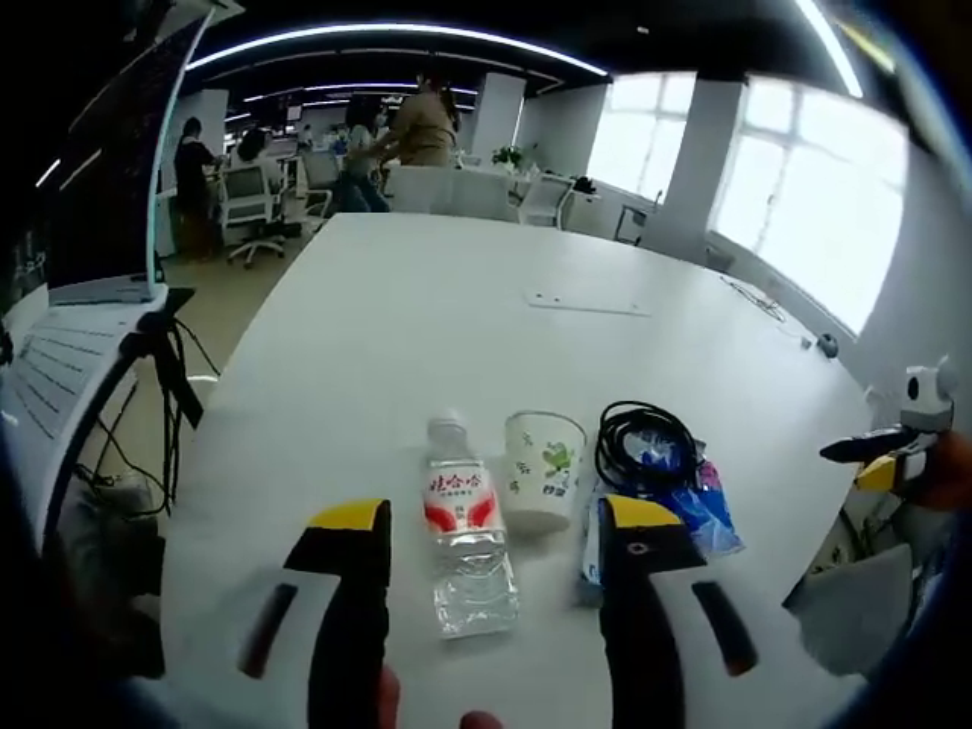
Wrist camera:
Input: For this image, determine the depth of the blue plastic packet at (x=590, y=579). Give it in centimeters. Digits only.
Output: 18
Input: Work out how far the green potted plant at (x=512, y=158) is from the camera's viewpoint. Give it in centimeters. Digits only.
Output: 316
